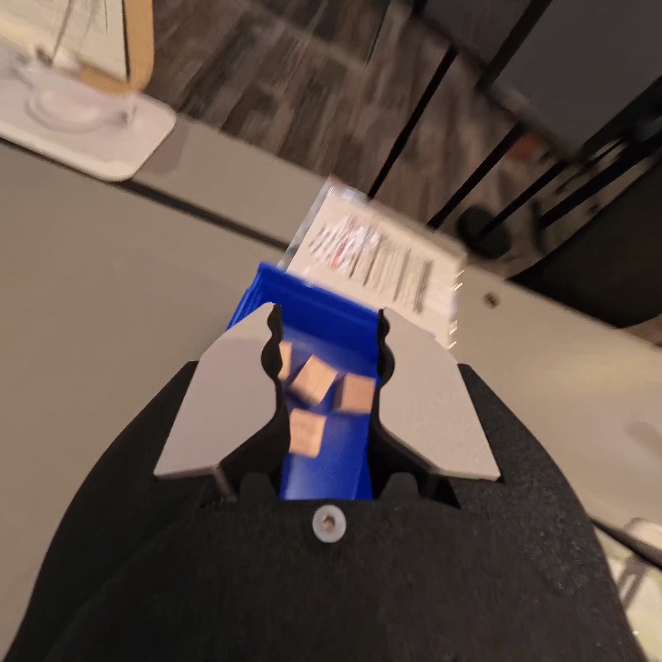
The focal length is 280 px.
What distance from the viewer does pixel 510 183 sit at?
2179 millimetres

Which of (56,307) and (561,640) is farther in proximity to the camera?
(56,307)

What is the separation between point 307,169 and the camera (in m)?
1.52

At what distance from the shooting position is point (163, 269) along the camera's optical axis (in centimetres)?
35.2

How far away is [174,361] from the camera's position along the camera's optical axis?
0.32 metres

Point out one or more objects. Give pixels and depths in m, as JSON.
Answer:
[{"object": "printed sheet", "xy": [376, 258], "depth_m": 0.475}]

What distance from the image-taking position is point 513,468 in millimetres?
62

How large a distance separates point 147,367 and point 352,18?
133.84 inches

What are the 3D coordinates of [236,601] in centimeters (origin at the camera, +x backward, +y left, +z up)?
(-4.0, 1.4, -3.9)

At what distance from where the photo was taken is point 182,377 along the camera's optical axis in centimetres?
8.4

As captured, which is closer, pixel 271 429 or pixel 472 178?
pixel 271 429

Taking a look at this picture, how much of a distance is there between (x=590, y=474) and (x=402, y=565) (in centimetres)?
67.7

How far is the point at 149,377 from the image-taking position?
30.5 cm

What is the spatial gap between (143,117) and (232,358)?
527 mm

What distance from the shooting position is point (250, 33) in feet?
5.95

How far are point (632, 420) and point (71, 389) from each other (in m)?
0.96

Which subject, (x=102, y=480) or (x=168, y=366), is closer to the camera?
(x=102, y=480)

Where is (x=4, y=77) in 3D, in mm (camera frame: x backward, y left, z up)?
(-369, 433, 337)
